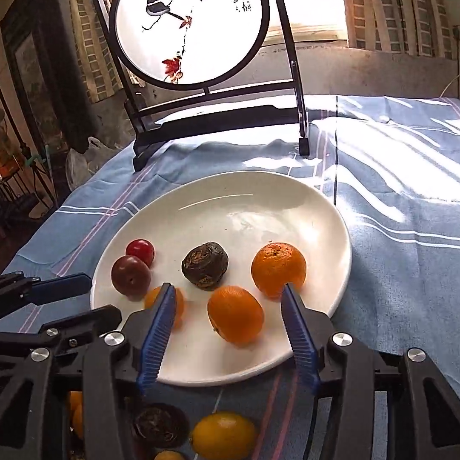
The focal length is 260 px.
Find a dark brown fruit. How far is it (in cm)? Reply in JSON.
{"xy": [205, 264], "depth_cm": 23.5}
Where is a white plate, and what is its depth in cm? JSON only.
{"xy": [241, 210], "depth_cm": 31.5}
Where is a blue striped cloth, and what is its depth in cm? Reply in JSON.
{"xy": [446, 274], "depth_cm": 18.1}
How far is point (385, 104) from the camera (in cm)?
49.7
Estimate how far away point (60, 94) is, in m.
1.193
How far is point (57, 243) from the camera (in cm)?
38.1
